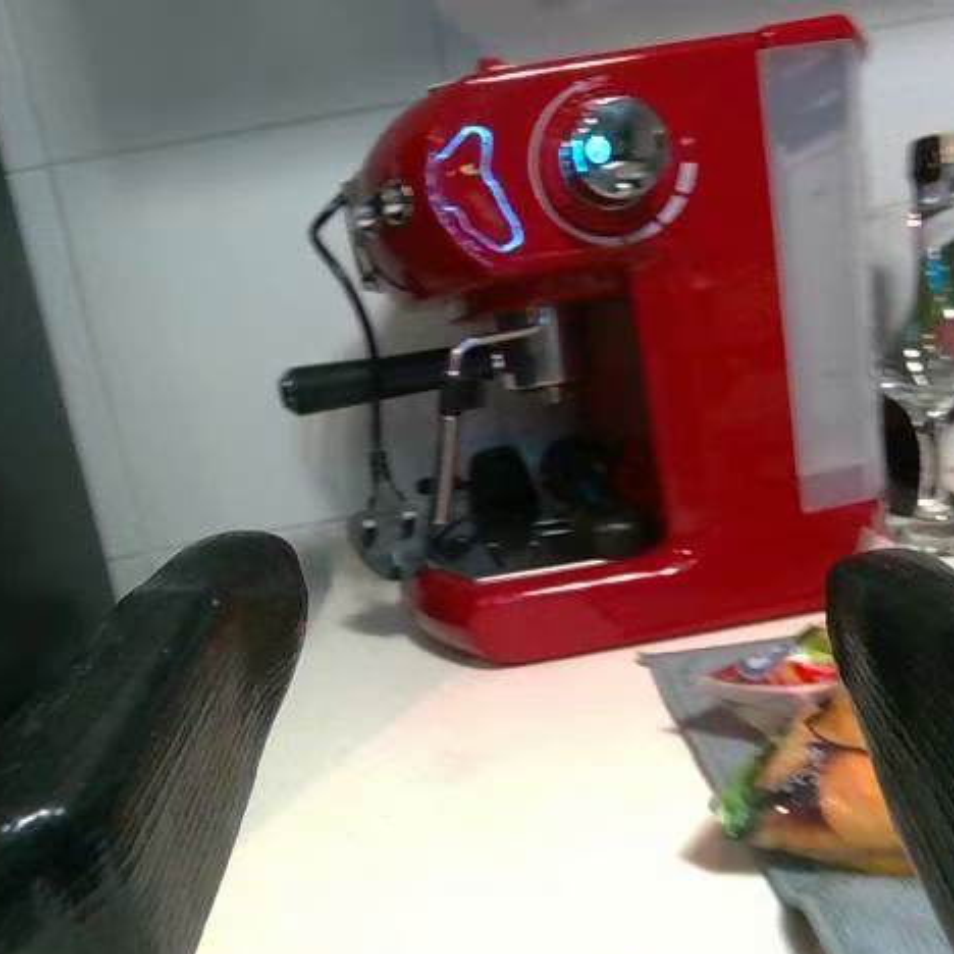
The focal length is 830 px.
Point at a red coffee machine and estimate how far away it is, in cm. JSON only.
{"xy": [630, 223], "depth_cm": 37.6}
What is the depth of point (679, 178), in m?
0.374
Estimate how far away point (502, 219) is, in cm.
37.5
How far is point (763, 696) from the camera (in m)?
0.274
